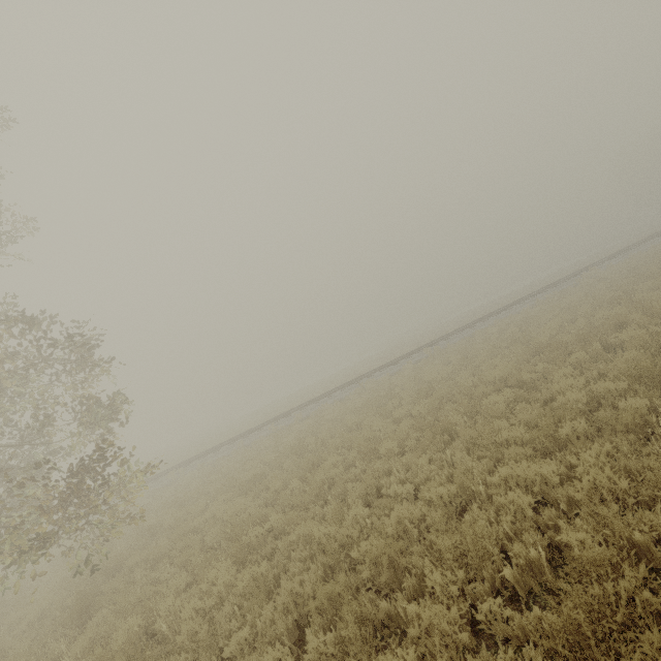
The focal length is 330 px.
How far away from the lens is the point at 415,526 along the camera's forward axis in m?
5.70

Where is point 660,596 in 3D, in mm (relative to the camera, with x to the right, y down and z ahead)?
(3149, 2538, 3154)

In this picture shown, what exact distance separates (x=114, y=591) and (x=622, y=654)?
1048cm

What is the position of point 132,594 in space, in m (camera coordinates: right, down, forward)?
(-4.23, 5.65, 7.07)

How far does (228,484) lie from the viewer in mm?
12766

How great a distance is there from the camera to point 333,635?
410cm

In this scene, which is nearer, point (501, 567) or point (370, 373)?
point (501, 567)

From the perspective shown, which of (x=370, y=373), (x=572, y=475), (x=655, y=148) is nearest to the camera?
(x=572, y=475)

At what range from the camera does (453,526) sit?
4840 mm

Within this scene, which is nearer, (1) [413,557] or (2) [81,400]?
(1) [413,557]

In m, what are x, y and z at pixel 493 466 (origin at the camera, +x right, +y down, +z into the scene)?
(3.02, 2.52, 6.13)

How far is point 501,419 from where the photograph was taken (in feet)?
23.8

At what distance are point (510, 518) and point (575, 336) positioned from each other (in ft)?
28.4

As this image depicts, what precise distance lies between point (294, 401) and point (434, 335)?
55.4 feet

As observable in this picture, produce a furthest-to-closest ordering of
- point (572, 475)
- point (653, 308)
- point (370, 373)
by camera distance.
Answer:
point (370, 373), point (653, 308), point (572, 475)

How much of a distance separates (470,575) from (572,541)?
4.00 ft

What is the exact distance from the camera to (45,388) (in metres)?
10.1

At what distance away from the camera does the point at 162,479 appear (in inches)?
859

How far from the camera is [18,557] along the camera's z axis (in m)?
7.55

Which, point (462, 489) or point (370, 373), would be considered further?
point (370, 373)

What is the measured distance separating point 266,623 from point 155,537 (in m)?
8.93

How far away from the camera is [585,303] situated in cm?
1550
